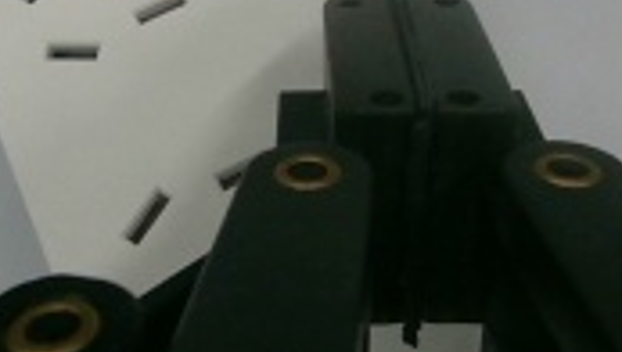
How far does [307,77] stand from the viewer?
10.6cm

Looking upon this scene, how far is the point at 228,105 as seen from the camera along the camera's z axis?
11.3 cm

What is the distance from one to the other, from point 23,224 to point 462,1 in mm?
85

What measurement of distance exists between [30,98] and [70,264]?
0.026m

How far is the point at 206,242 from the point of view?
106 millimetres

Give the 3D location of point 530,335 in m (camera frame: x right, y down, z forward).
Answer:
(0.021, 0.015, 0.075)

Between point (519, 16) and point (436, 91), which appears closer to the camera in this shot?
point (436, 91)

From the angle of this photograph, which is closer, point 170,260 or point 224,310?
point 224,310

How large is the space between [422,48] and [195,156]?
3.7 centimetres

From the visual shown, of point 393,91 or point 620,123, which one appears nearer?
point 393,91

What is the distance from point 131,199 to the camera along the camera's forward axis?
10.9 cm

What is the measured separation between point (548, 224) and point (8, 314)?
4.6 cm

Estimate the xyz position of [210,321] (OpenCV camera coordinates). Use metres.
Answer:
(-0.008, 0.011, 0.061)

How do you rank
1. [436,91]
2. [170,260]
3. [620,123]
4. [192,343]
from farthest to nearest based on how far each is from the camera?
[620,123] → [170,260] → [436,91] → [192,343]

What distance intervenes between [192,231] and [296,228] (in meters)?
0.040

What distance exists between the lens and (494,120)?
81 mm

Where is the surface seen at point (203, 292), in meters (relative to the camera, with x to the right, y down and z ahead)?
(-0.008, 0.009, 0.063)

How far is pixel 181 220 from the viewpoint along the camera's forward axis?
0.107m

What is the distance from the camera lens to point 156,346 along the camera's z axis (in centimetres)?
6.9

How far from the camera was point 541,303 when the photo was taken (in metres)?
0.069

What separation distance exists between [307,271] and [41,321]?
0.073 feet

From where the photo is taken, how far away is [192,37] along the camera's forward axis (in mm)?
117

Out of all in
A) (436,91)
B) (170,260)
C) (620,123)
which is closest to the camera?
(436,91)
